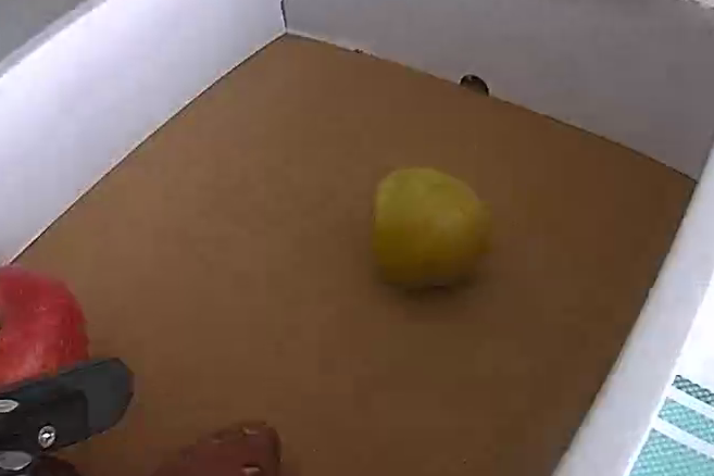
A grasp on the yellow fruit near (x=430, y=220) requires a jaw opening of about 4.7 centimetres.
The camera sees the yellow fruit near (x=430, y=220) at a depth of 26.0 centimetres.
